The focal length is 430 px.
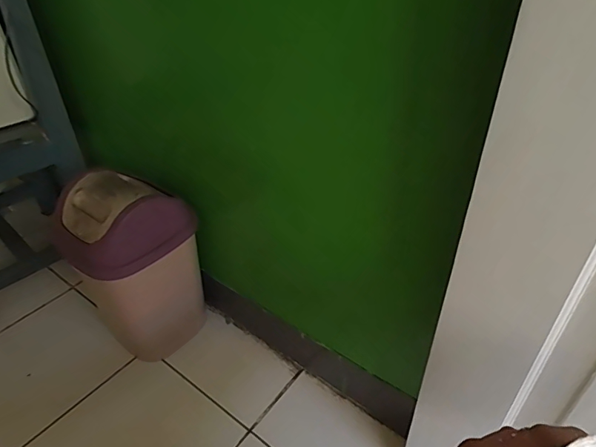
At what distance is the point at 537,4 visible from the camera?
0.868ft

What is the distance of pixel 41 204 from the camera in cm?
125.9

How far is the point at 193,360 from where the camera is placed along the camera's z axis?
928mm

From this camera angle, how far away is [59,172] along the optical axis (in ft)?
3.979

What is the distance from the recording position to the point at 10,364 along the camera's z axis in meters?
0.876

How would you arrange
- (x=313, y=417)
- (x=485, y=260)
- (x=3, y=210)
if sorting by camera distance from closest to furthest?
(x=485, y=260) → (x=313, y=417) → (x=3, y=210)

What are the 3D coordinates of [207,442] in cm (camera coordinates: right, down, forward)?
(-16.0, 38.7, 75.1)

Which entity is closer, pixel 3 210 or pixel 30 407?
pixel 30 407

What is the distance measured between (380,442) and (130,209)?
0.574 m

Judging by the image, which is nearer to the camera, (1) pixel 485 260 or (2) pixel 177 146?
(1) pixel 485 260

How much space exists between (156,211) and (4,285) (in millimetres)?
513

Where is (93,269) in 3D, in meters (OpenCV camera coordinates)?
(-0.328, 0.074, 0.689)

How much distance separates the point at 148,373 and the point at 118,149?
1.901 ft

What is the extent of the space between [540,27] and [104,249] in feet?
2.100

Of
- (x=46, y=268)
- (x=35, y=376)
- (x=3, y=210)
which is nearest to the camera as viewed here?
(x=35, y=376)

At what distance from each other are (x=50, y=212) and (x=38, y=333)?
1.586ft

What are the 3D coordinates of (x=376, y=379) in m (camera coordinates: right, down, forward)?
(0.140, 0.277, 0.749)

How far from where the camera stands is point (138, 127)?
3.605 feet

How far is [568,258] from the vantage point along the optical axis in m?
0.331

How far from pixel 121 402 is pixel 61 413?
10.5cm

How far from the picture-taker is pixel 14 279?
0.969 metres

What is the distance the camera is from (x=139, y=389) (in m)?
0.845
